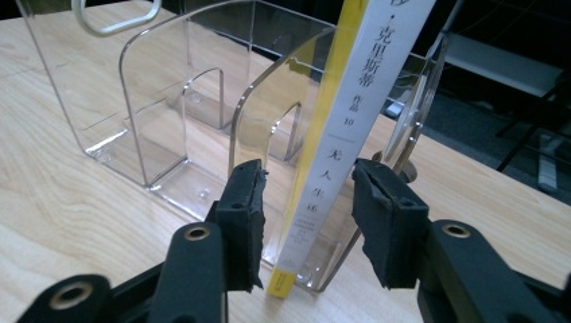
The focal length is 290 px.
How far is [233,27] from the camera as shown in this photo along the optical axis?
0.239 meters

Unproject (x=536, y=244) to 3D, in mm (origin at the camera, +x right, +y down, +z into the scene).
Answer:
(231, 76, 267)

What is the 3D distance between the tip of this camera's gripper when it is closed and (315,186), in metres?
0.009

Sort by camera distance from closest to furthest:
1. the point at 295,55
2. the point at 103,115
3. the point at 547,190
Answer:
the point at 295,55
the point at 103,115
the point at 547,190

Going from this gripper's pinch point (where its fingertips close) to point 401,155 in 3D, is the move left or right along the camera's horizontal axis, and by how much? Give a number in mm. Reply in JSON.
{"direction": "right", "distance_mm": 29}

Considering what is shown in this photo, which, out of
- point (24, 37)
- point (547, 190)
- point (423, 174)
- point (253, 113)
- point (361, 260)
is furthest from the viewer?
point (547, 190)

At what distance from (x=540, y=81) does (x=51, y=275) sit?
1827 mm

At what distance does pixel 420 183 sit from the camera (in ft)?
0.987

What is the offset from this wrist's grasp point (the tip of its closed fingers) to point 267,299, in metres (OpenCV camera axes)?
(-0.021, 0.087, 0.085)

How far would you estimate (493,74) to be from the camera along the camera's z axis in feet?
4.705

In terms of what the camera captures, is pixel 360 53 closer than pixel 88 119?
Yes

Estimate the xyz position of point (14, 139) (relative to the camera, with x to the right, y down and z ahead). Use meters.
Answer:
(-0.245, -0.020, 0.263)

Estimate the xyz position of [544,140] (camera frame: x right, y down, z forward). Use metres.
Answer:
(1.356, -0.108, 1.517)

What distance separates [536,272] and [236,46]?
32.0cm

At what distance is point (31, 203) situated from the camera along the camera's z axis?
0.221 metres

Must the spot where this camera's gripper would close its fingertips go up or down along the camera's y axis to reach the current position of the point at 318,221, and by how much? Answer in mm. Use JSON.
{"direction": "down", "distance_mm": 21}

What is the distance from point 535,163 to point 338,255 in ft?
5.756

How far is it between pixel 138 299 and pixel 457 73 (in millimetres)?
2088

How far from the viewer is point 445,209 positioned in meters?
0.280

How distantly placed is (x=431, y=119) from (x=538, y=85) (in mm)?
463

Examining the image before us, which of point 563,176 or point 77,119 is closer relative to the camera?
point 77,119

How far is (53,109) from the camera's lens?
0.298 m

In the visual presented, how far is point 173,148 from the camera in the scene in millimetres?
244

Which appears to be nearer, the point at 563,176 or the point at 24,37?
the point at 24,37

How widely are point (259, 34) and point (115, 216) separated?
0.633ft

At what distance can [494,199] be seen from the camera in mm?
300

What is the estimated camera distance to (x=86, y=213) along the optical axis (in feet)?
0.728
